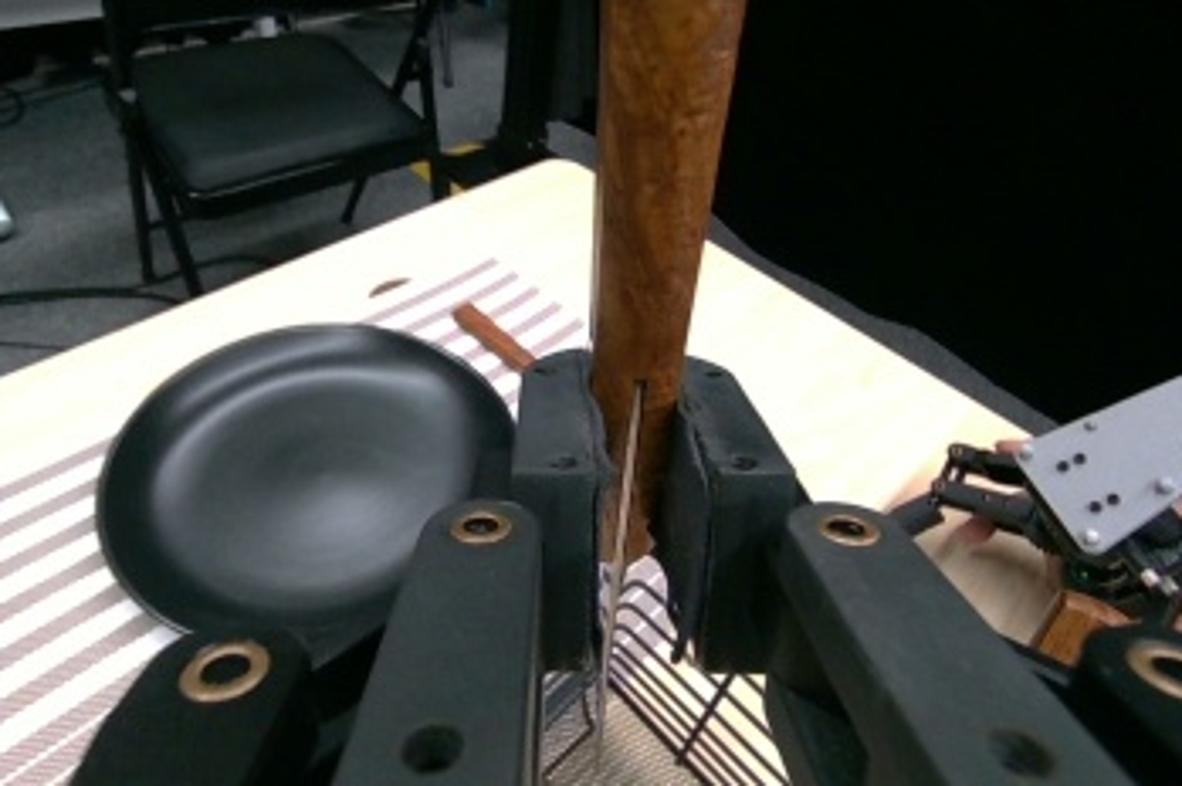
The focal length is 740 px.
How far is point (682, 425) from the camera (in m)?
0.09
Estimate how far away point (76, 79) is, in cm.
198.4
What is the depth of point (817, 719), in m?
0.07
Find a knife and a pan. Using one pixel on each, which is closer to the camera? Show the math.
Knife: at (662, 228), depth ≈ 7.7 cm
Pan: at (303, 465), depth ≈ 39.9 cm
Depths: 7.7 < 39.9
Closer to the camera: knife
